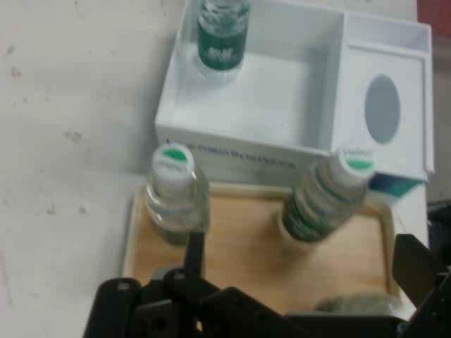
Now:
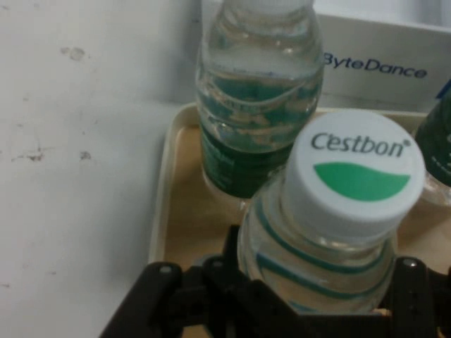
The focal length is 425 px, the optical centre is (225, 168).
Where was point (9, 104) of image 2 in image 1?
[31, 174]
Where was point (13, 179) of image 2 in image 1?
[36, 226]
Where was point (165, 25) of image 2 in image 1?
[135, 116]
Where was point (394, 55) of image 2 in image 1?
[274, 156]
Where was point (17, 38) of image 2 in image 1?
[34, 124]
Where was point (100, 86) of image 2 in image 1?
[91, 161]
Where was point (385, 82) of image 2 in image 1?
[273, 167]
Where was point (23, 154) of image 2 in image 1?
[42, 209]
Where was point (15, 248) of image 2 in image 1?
[39, 271]
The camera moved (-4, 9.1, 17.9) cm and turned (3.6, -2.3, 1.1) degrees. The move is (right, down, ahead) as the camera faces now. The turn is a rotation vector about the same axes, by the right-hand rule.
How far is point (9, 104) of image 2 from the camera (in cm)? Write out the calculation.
In image 1: (31, 174)
Lens distortion: small
Without the rotation = (31, 174) rotated by (-3.6, 2.3, -1.1) degrees = (51, 204)
Parallax in y = 204 - 104 = 100 px
Pixels from centre = 204 - 168 = 36 px
Depth = (focal length * move down - pixels from centre * move ahead) / parallax = (425 * 9.1 - 36 * 17.9) / 100 = (3867.5 - 644.4) / 100 = 3223.1 / 100 = 32.2 cm
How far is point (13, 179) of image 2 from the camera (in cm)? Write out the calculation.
In image 1: (36, 226)
Lens distortion: small
Without the rotation = (36, 226) rotated by (-3.6, 2.3, -1.1) degrees = (56, 256)
Parallax in y = 256 - 179 = 77 px
Pixels from centre = 256 - 168 = 88 px
Depth = (focal length * move down - pixels from centre * move ahead) / parallax = (425 * 9.1 - 88 * 17.9) / 77 = (3867.5 - 1575.2) / 77 = 2292.3 / 77 = 29.8 cm
